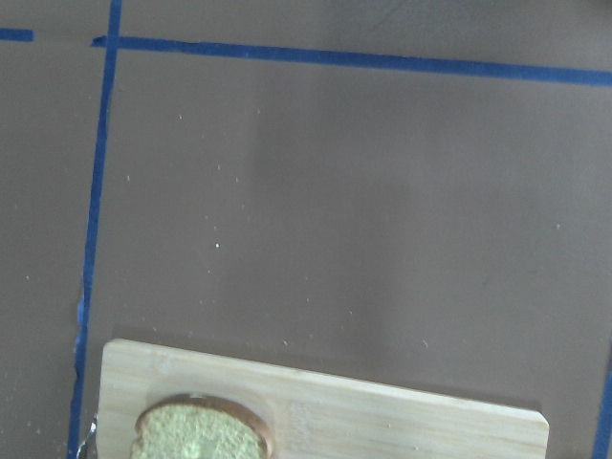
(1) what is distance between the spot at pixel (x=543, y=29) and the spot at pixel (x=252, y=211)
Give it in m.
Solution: 0.245
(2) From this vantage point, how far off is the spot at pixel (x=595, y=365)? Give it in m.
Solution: 0.311
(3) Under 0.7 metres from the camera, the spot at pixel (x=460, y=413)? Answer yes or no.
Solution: Yes.
